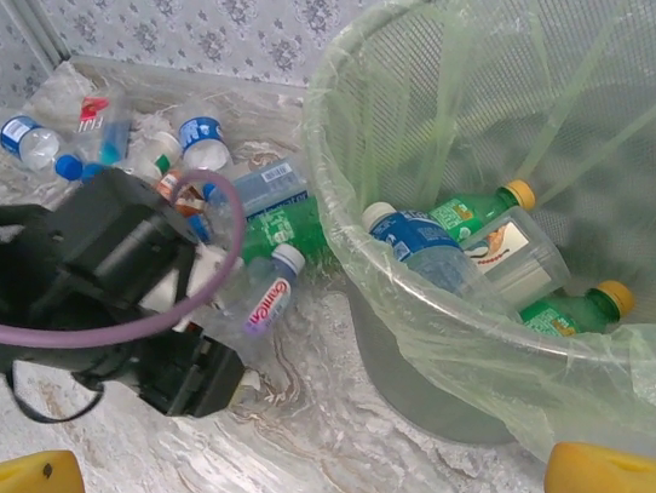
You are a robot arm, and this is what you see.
Query: If you crop this photo a little at a time from the top edge, which of the green bottle near (465, 212) or the orange cap near (620, 296) gets cut off first?
Result: the green bottle
Query: When passing the green bottle near (465, 212) over to the orange cap near (620, 296), does the object travel leftward in the photo?
Result: no
Query: Does nudging the green bottle near (465, 212) on its right side, as the camera sees it, move it farther or closer, relative to the orange cap near (620, 296)?
Result: farther
Query: If the bin near (437, 99) were dragged vertically to the bottom of the photo, would the bottom-right quarter contain it?
Result: yes
Query: If the image were displayed upside down on a monitor, which of the orange cap near (620, 296) or the green bottle near (465, 212) would a viewer see further up the screen?
Result: the orange cap
